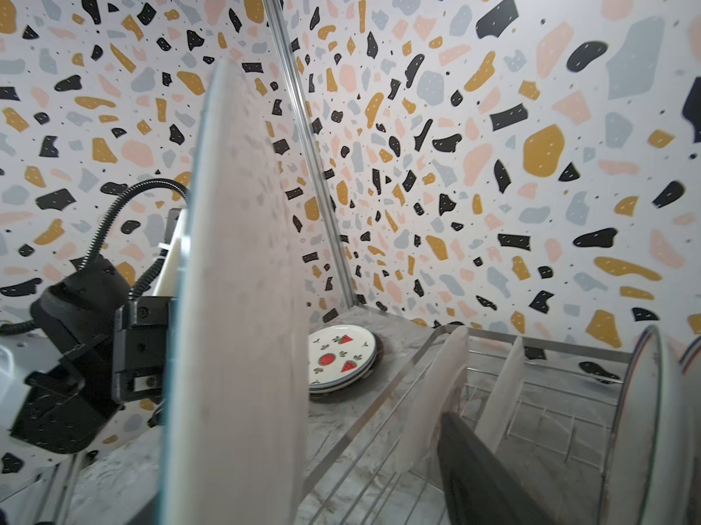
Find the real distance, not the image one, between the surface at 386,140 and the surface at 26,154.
0.722 m
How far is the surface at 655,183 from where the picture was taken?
0.358 m
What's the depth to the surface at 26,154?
0.549 m
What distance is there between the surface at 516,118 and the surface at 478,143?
0.066 m
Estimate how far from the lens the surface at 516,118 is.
0.445 m
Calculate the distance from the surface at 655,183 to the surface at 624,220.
0.050 m
